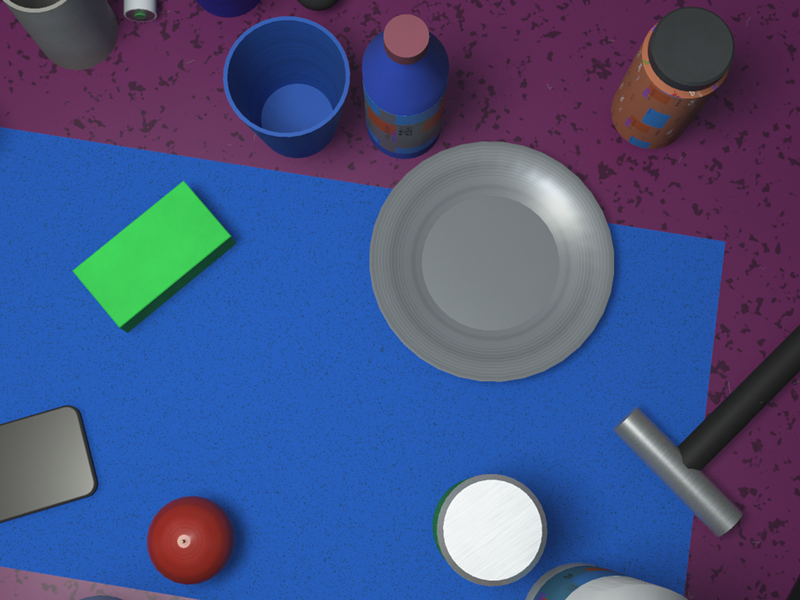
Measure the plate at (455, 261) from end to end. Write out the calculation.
True span ≈ 18.9 cm
Edges: (369, 261), (613, 261)
Span in the image = 613 - 369 = 244 px
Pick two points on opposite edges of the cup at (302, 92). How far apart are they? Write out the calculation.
True span ≈ 9.5 cm
Edges: (243, 33), (336, 126)
Span in the image = √((336 - 243)² + (126 - 33)²) = 132 px
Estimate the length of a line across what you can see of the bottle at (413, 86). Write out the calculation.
True span ≈ 5.8 cm
Edges: (363, 86), (446, 86)
Span in the image = 446 - 363 = 83 px
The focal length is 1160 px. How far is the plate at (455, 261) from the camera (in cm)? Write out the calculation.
Depth = focal length × true span / span in the image = 1160 × 18.9 / 244 = 89.9 cm
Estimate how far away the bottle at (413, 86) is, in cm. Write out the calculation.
Depth = focal length × true span / span in the image = 1160 × 5.8 / 83 = 81.1 cm
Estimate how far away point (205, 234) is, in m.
0.894
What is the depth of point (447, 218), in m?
0.923
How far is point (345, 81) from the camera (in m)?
0.843
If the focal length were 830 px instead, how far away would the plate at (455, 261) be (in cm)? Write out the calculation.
Depth = focal length × true span / span in the image = 830 × 18.9 / 244 = 64.3 cm
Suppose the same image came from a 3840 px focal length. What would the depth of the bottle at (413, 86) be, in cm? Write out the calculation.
Depth = focal length × true span / span in the image = 3840 × 5.8 / 83 = 268.3 cm
